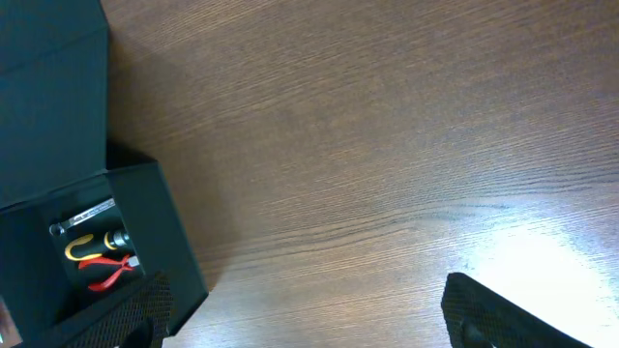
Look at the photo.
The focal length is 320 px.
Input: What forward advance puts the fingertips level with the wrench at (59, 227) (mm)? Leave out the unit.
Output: 265
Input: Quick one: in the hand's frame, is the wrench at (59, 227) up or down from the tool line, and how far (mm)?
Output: down by 162
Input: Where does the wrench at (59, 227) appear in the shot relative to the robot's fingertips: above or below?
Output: above
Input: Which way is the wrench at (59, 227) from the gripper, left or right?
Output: left
